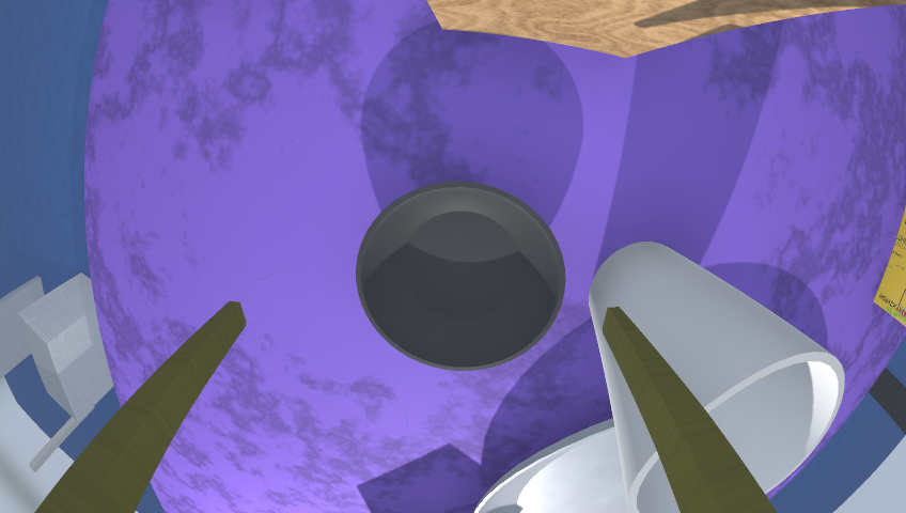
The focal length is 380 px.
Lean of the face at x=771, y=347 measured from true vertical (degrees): 6°
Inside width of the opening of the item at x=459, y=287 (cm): 8.5 cm
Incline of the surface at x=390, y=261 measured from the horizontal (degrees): 43°
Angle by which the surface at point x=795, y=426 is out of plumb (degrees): 6°
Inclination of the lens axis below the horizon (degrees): 67°
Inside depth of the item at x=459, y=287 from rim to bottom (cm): 2.0 cm
